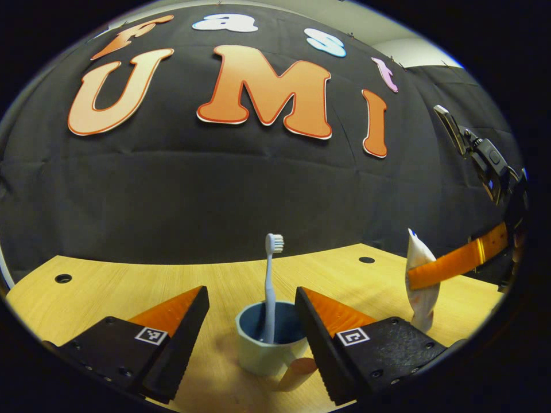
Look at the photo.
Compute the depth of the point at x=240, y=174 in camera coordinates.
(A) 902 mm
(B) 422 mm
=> B
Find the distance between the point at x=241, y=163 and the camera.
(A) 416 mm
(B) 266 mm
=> A
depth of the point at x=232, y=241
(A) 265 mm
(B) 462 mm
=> B
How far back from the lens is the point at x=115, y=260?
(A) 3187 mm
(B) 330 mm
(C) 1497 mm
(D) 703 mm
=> B
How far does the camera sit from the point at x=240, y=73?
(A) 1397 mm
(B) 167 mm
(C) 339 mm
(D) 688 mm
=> C
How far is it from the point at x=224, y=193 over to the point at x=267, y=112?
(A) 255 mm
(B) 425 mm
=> A
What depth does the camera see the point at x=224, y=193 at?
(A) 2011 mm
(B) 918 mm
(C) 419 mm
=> C
